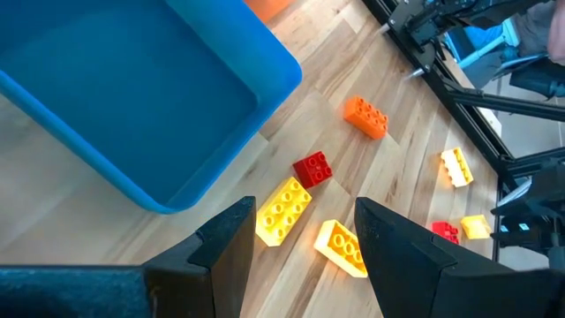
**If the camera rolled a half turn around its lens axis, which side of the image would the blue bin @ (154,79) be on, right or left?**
right

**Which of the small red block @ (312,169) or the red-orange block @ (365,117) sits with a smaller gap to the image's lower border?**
the small red block

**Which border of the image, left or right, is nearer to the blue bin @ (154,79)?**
left

